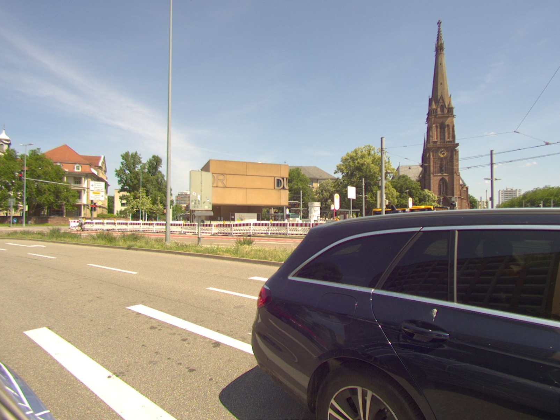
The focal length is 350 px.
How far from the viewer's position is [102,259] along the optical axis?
41.9 ft

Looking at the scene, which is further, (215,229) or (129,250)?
(215,229)

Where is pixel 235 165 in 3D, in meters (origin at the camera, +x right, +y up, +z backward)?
(-4.98, 4.81, -38.65)

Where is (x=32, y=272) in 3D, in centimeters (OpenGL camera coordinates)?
(-682, -168, -979)

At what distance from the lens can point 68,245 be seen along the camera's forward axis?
64.5 ft

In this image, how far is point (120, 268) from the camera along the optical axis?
32.8 feet

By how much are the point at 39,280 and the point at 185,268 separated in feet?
11.1

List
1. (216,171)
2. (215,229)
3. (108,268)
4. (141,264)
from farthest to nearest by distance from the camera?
(216,171) > (215,229) > (141,264) > (108,268)

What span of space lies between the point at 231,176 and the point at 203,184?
23.6 meters

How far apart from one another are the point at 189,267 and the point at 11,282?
4.05 meters

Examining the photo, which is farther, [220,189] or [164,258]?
[220,189]

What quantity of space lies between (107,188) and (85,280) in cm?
4271

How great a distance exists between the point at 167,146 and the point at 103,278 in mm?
8936

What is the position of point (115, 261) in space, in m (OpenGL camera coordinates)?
(-5.61, -1.69, -12.02)

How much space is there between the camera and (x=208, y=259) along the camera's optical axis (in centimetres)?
1177

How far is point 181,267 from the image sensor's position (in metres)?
10.2

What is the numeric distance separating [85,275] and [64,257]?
5.25 metres

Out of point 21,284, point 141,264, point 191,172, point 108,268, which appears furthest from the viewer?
point 191,172

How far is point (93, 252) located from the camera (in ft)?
51.2

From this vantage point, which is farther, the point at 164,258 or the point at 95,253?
the point at 95,253

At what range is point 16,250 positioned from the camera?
17.4 metres

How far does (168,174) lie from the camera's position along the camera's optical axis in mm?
16296

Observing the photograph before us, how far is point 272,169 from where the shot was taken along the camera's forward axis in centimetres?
4016
